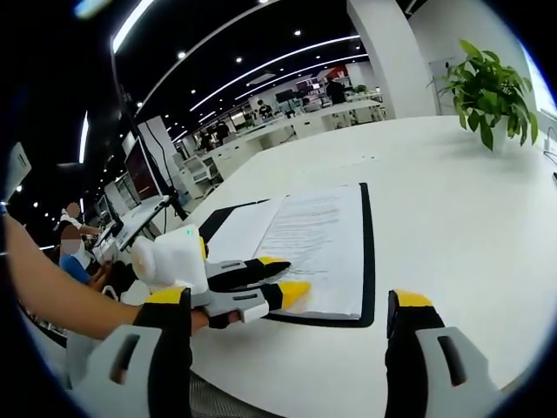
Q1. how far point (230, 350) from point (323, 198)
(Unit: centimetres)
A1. Just about 32.8 centimetres.

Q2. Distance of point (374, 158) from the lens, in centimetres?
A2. The depth is 47.9 centimetres.

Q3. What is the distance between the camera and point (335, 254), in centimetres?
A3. The depth is 24.8 centimetres.

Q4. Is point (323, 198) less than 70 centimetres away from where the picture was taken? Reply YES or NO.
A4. YES

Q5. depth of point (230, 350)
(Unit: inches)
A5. Somewhere near 7.2 inches.

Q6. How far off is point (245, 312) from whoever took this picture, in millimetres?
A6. Around 164 millimetres.

